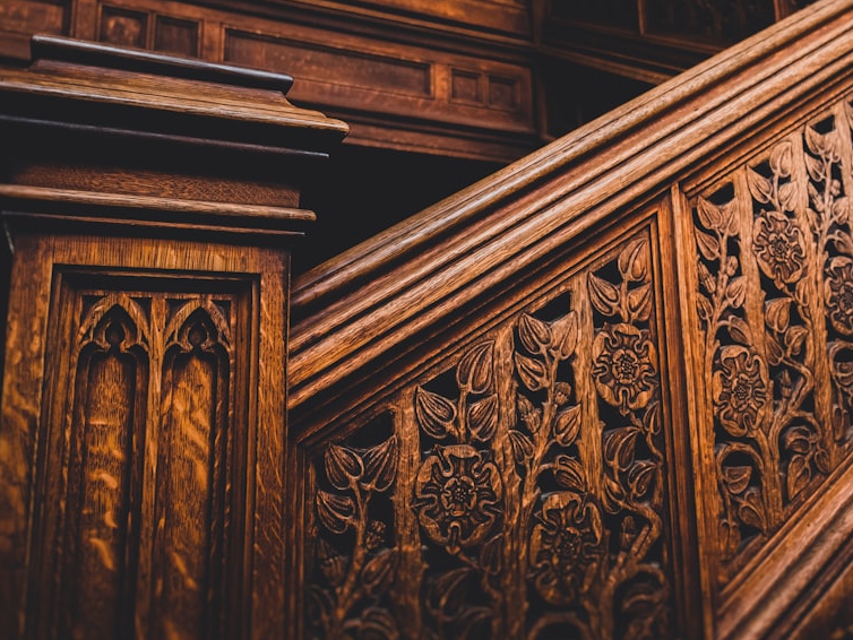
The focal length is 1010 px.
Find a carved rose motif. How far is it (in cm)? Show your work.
Position in the image: (566, 547)
Endpoints: (560, 604), (571, 492)
Size in the image = sqrt((571 - 560)^2 + (604 - 492)^2) = 113 px
Physical size ≈ 9.6 cm
Depth = focal length * physical size / size in the image = 1010 * 9.6 / 113 = 85.8 cm
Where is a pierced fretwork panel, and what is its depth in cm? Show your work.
Position in the image: (802, 311)
Endpoints: (735, 571), (845, 95)
Size in the image = sqrt((845 - 735)^2 + (571 - 95)^2) = 489 px
Physical size ≈ 50.6 cm
Depth = focal length * physical size / size in the image = 1010 * 50.6 / 489 = 104.5 cm
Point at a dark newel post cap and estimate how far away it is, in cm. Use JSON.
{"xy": [149, 141], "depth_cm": 72.5}
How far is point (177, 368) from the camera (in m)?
0.72
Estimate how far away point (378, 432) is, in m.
0.83
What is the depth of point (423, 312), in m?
0.82
